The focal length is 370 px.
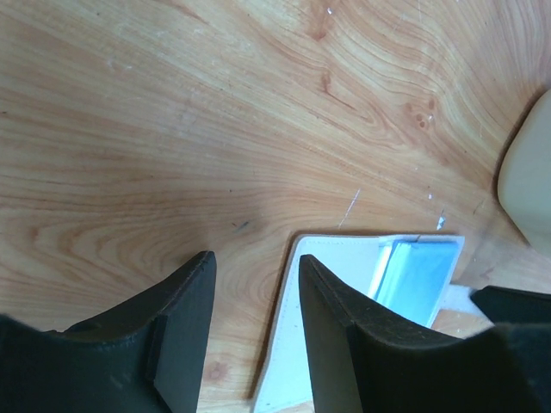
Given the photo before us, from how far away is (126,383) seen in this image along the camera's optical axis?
66 mm

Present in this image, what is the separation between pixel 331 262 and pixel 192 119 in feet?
0.356

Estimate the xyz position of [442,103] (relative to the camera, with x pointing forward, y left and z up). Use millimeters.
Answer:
(210, -91, 56)

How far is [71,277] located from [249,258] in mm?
72

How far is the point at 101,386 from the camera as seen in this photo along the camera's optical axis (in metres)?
0.056

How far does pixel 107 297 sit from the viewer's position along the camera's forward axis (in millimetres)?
131

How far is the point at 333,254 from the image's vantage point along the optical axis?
196 mm

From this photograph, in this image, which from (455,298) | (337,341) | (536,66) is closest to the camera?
(337,341)

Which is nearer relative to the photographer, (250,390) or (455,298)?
(250,390)

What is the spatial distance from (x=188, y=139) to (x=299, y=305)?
4.22 inches

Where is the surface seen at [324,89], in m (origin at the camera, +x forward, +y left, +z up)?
(0.158, -0.020, 0.049)

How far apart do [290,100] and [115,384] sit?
11.9cm

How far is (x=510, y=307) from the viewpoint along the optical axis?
0.268m

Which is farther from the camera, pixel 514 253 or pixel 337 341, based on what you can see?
pixel 514 253

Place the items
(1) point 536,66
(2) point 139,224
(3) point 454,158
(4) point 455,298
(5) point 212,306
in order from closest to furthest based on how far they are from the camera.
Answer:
(2) point 139,224
(5) point 212,306
(3) point 454,158
(1) point 536,66
(4) point 455,298

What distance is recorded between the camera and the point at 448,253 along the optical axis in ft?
0.869

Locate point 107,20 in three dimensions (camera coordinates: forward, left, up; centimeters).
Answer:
(10.3, 4.8, 5.3)

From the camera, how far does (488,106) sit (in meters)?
0.239

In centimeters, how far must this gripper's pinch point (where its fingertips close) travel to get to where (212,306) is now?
3.1

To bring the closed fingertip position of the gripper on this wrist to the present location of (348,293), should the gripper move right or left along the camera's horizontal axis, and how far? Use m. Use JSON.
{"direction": "right", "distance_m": 0.030}

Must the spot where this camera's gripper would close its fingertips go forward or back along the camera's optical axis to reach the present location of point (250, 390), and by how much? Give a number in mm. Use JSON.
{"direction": "forward", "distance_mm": 47}

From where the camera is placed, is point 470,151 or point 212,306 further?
point 470,151

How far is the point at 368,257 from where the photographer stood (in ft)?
0.706

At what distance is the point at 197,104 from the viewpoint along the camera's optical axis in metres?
0.127

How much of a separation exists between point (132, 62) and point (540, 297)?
0.946 feet

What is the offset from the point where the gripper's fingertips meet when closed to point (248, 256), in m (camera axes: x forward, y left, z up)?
(0.015, 0.002, -0.002)

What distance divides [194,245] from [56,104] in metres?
0.069
